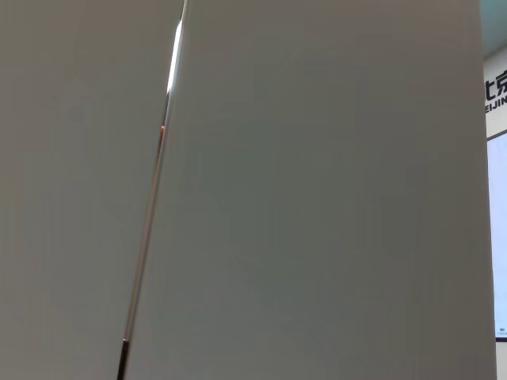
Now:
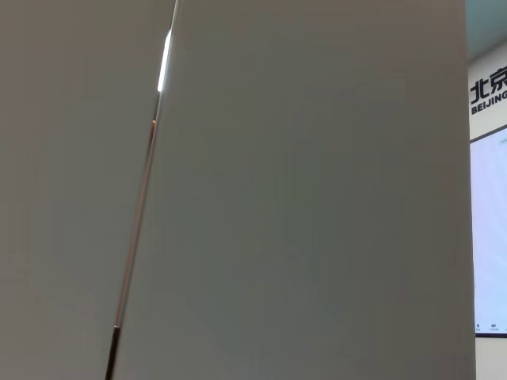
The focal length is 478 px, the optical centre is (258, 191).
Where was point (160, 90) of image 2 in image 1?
[169, 90]
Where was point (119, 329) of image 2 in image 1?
[128, 342]
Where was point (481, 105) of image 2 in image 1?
[487, 107]
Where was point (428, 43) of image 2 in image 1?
[444, 41]
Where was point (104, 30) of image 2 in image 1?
[112, 28]
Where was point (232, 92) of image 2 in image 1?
[244, 92]
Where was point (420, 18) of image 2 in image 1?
[435, 15]
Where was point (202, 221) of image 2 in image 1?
[214, 226]
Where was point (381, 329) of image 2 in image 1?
[400, 338]
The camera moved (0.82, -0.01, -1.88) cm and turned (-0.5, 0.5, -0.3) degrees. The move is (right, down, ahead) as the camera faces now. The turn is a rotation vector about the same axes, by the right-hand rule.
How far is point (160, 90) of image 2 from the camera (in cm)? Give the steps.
In image 1: (169, 90)
Lens distortion: small
Without the rotation = (169, 90) rotated by (0.5, -0.5, 0.3) degrees = (165, 85)
Shift in x = 165 - 160 = 5 px, too small to triangulate
Depth by eye: about 42.6 cm
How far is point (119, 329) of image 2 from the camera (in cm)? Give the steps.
In image 1: (128, 342)
Lens distortion: small
Without the rotation = (128, 342) rotated by (0.5, -0.5, 0.3) degrees = (123, 337)
Shift in y = 337 - 329 = 8 px, too small to triangulate
Depth by eye: about 37.1 cm
